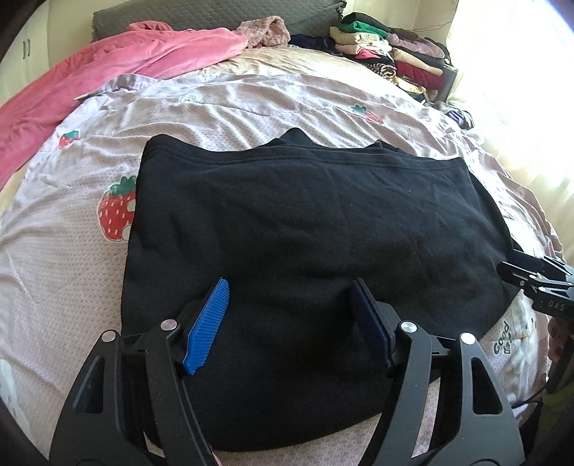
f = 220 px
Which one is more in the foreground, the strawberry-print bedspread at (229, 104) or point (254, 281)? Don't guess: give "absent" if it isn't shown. point (254, 281)
